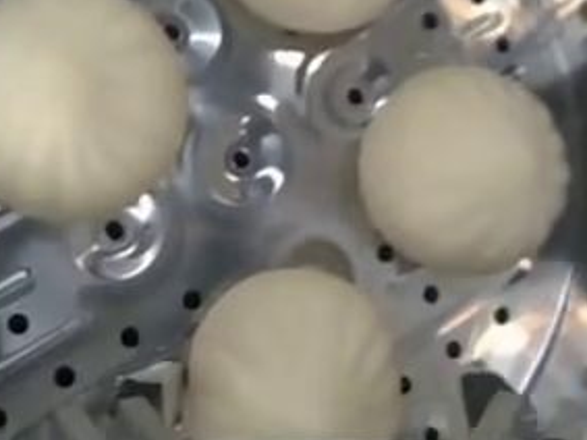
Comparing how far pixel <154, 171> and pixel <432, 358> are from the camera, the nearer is pixel <154, 171>.
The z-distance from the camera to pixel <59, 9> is 0.194 m.
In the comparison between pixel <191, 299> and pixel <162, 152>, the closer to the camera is pixel <162, 152>.
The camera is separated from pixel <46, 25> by 0.190 m.
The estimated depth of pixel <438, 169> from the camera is 0.210 m.
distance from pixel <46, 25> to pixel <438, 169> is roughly 0.122 m
